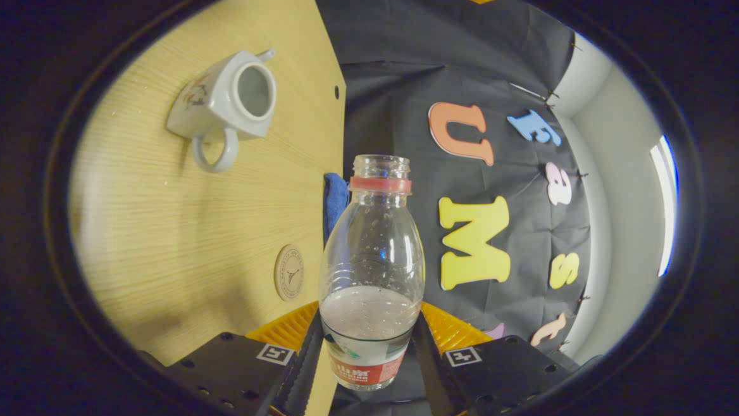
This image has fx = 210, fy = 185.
For this image, determine the depth of the point at (503, 132). [m] 0.774 m
How far is the point at (400, 311) from where the picture was taken in m? 0.091 m
The point at (359, 239): less than 0.04 m from camera? No
Find the depth of the point at (495, 214). [m] 0.684 m
I want to know how far the point at (484, 168) is from the camera. [m] 0.729 m
What is the distance between the camera and the point at (379, 255) in m? 0.093 m
What distance separates the point at (495, 214) from the point at (423, 311) in m? 0.731 m
